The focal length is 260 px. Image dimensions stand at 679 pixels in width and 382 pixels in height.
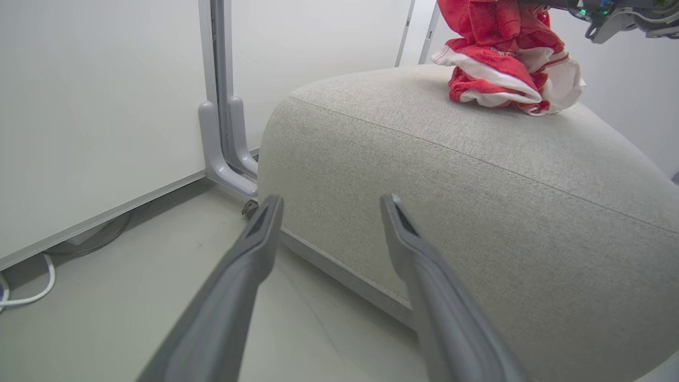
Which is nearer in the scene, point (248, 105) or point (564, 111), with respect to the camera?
point (564, 111)

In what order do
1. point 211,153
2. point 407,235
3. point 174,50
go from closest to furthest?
point 407,235, point 174,50, point 211,153

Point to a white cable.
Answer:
(50, 281)

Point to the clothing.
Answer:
[504,69]

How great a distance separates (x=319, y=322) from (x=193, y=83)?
52.5cm

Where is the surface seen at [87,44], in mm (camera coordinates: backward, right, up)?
(-355, -368, 201)

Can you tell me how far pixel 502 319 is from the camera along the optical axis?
0.280m

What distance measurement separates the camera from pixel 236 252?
2.94 inches

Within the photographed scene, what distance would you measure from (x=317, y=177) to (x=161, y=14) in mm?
395

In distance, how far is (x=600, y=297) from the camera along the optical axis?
0.729 ft

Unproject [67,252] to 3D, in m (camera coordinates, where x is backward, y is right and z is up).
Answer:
(-0.467, -0.522, -0.135)

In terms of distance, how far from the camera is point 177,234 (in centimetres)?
55.4

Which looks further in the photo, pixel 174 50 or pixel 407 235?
pixel 174 50

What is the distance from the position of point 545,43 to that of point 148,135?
0.656 metres

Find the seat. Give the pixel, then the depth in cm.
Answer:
(451,211), 27.3 cm

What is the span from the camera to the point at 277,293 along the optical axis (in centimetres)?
47.9

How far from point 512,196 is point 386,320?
0.331 metres

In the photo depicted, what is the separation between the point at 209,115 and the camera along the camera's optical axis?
0.579 metres

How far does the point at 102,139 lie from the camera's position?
421 mm

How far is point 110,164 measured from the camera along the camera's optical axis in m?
0.447
